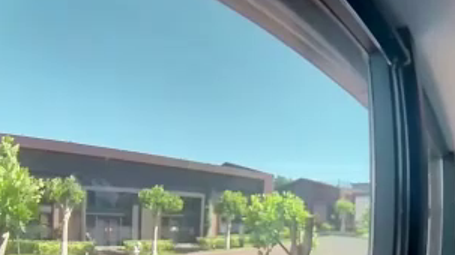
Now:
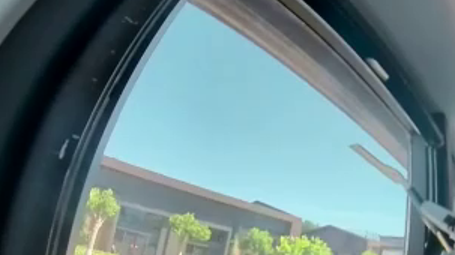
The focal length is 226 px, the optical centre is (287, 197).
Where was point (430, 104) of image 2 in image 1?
[392, 14]
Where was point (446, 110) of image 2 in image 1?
[412, 22]
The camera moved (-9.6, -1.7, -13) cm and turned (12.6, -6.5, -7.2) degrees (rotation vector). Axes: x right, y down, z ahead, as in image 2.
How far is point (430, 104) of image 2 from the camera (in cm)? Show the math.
Match in image 1: (392, 14)
Lens distortion: too large to triangulate
Depth ≈ 67.5 cm
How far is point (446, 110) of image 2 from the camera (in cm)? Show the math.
Match in image 1: (412, 22)
Lens distortion: too large to triangulate
Depth ≈ 67.7 cm
